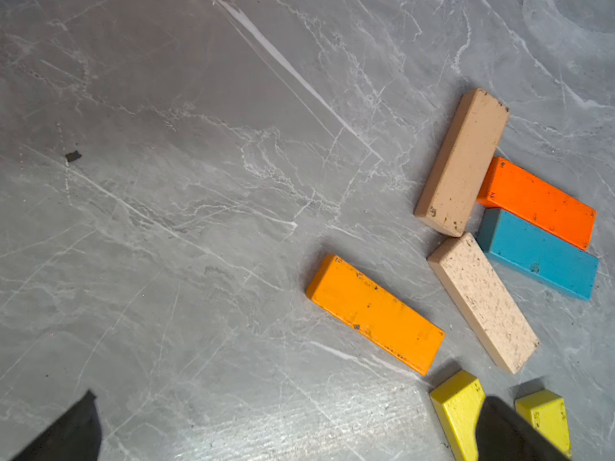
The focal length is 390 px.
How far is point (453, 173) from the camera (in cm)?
24.2
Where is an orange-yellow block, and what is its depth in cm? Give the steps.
Pixel: (367, 308)
Edge pixels: (317, 273), (435, 356)
Size in pixels = √((435 - 317)² + (356 - 273)²) = 144 px
True size ≈ 8.8 cm
Distance from the camera = focal length · true size / size in pixels = 390 · 8.8 / 144 = 23.8 cm
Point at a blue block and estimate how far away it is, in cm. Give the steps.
Pixel: (517, 243)
Edge pixels: (528, 275), (548, 232)
Size in pixels = √((548 - 528)² + (275 - 232)²) = 47 px
True size ≈ 3.0 cm
Distance from the camera = focal length · true size / size in pixels = 390 · 3.0 / 47 = 24.9 cm
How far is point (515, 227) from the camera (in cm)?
25.2
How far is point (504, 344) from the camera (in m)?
0.246
